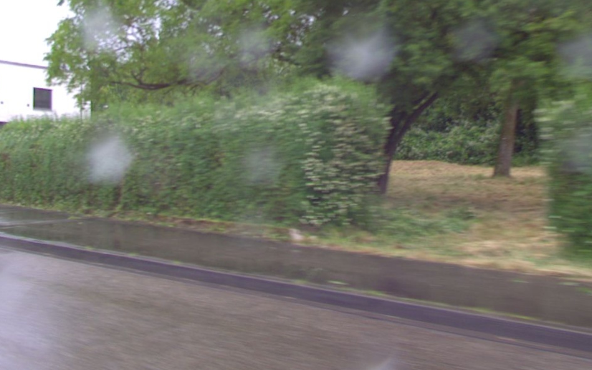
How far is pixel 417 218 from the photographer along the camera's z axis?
13.5m

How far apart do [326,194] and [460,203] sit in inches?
330

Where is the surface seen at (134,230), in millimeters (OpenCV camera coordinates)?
(-3485, 955, 13236)

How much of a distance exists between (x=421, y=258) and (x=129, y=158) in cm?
756

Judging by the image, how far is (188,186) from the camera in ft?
40.9

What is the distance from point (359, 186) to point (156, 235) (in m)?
4.78

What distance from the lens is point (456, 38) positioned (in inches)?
536

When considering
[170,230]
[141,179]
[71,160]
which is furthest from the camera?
[71,160]

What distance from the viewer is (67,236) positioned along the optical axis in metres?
16.1

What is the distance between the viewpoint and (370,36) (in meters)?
12.5

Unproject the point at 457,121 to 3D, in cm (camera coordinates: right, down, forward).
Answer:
(445, -172, 1752)

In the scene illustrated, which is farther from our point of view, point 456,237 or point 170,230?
point 170,230

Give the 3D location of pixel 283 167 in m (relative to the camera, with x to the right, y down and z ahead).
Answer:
(-0.21, -0.28, 10.49)

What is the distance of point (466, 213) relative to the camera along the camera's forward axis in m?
14.4

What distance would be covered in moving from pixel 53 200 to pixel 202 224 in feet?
21.7

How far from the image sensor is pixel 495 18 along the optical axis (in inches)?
507

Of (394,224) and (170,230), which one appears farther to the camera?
(170,230)

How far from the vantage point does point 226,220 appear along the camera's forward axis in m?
11.5

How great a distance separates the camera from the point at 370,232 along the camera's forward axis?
10.9m

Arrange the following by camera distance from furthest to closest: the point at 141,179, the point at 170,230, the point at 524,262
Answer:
the point at 141,179 > the point at 170,230 > the point at 524,262

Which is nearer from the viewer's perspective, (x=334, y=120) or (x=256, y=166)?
(x=334, y=120)

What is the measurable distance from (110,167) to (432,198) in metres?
8.80

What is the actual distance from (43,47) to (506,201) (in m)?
14.8
